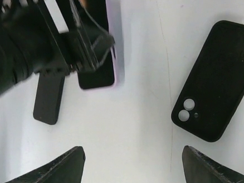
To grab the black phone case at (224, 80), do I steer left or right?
Looks like right.
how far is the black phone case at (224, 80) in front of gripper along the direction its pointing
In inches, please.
Around 5.5in forward.
